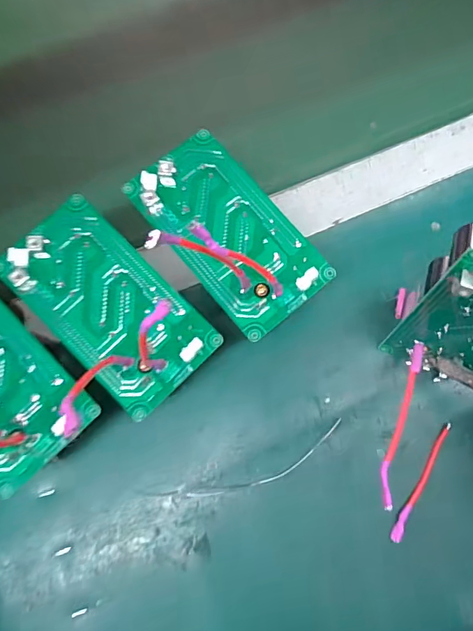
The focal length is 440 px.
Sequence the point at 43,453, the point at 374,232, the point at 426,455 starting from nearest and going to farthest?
the point at 43,453 → the point at 426,455 → the point at 374,232

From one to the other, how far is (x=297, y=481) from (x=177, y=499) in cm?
9.4

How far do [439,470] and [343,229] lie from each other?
21.6cm

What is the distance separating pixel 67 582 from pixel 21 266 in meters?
0.232

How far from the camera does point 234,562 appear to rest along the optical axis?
0.329 metres

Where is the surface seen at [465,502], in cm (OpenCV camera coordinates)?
(18.1, 14.7, 32.1)

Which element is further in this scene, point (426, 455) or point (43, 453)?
point (426, 455)

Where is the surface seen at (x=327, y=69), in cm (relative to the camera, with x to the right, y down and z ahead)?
(11.3, -29.9, 53.3)

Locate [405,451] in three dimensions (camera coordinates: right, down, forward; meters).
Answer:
(0.138, 0.110, 0.337)

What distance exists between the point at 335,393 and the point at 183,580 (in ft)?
0.588

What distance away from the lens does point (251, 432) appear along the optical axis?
1.149 ft

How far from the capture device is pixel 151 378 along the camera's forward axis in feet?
1.019

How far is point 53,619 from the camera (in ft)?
1.070

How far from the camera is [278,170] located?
58.4 cm

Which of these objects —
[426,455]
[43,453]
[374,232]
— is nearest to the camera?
[43,453]

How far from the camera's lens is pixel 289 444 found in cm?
34.5

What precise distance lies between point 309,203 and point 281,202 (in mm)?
25

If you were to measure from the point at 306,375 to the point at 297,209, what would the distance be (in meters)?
0.145

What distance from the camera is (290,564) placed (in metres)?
0.332

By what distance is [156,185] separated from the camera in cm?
34.0

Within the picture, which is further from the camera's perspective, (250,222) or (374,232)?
(374,232)

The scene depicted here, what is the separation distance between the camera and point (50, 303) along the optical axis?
327mm
